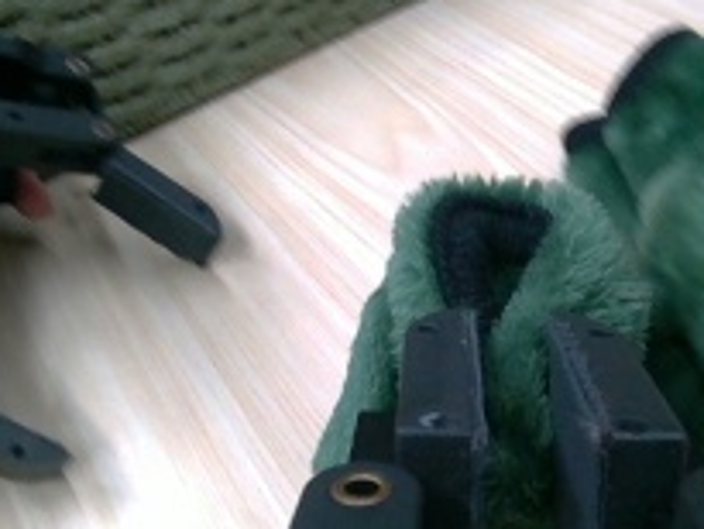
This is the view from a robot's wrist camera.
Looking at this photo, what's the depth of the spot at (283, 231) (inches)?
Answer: approx. 10.1 inches
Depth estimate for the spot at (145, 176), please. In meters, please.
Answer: approx. 0.239 meters
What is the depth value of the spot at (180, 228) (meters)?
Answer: approx. 0.241 meters
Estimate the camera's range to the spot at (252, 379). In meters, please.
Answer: approx. 0.216 meters
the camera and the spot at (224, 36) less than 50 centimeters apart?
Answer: yes
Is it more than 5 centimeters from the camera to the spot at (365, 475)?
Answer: yes
